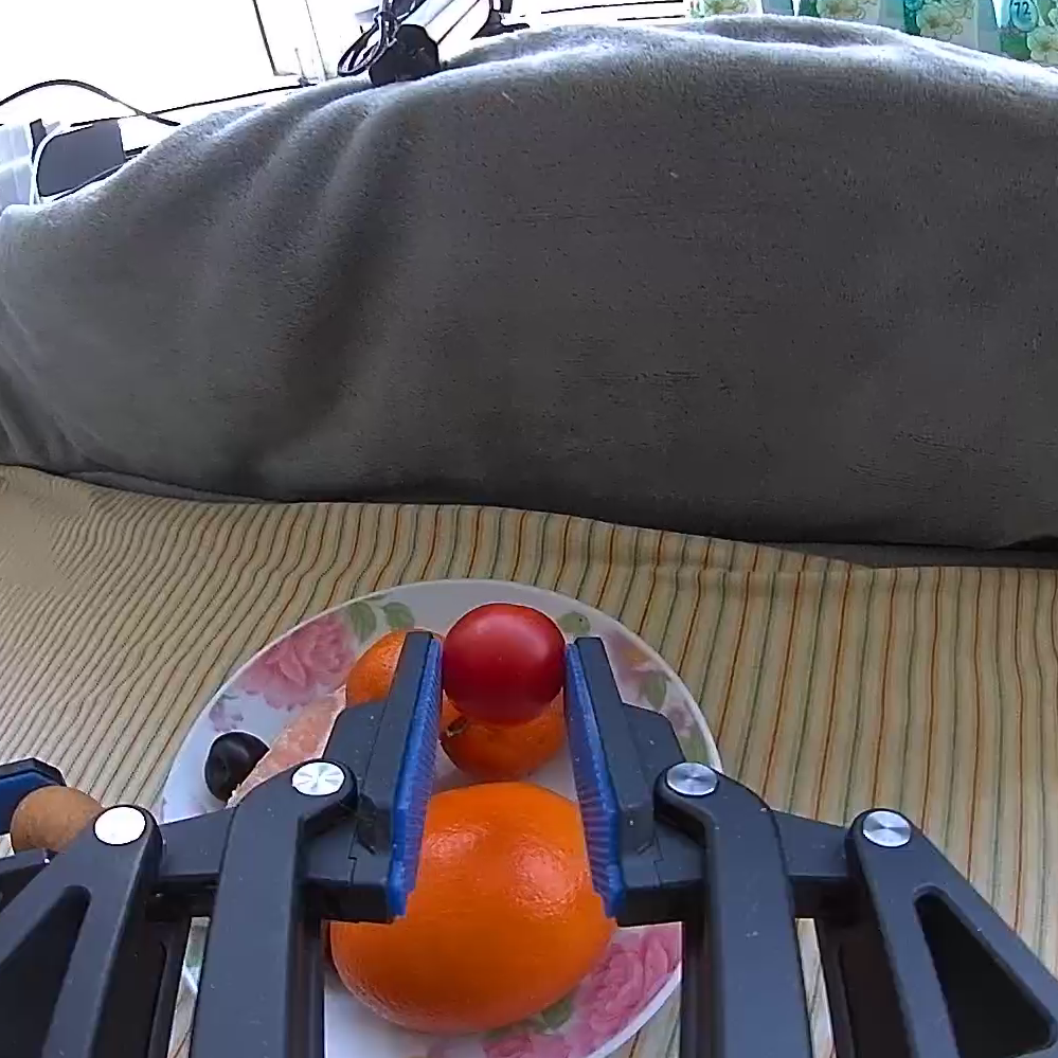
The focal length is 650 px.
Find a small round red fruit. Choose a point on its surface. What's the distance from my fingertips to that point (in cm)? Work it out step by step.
Where the fingertips would meet: pixel (501, 670), depth ≈ 12.9 cm
Small round red fruit: pixel (499, 650), depth ≈ 11.8 cm
Ahead = object depth - fingertip depth = 11.8 - 12.9 = -1.1 cm
Right of the fingertips ≈ 0.0 cm
Down from the fingertips ≈ -0.7 cm
Straight-line distance = sqrt(ahead^2 + right^2 + down^2) = sqrt((-1.1)^2 + 0.0^2 + (-0.7)^2) = 1.3 cm
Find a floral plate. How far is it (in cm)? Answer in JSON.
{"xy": [616, 985], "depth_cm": 12.7}
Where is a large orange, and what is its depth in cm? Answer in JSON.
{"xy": [504, 922], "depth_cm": 11.6}
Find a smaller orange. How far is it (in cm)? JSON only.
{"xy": [487, 750], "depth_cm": 18.1}
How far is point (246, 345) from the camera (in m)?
0.26
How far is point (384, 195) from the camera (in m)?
0.20
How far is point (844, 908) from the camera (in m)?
0.06
